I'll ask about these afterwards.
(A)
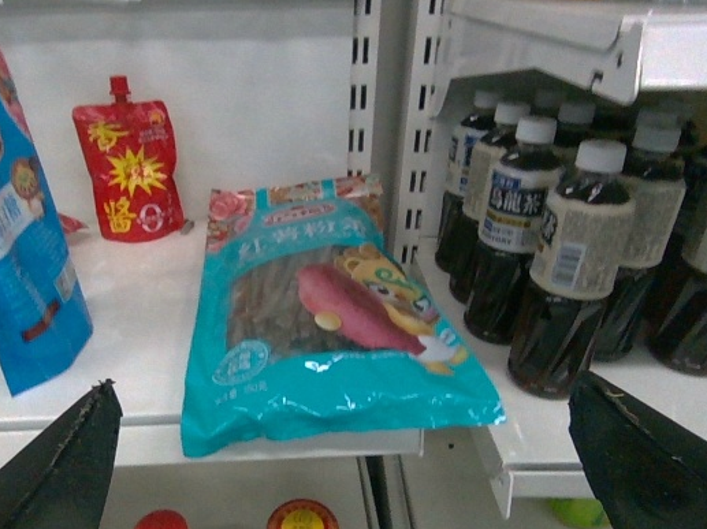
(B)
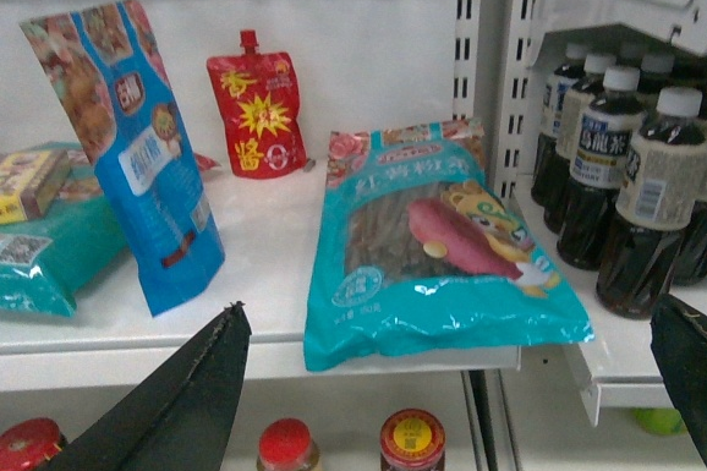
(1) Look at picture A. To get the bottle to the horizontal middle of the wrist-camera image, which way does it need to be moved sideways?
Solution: Left
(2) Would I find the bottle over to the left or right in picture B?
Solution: Right
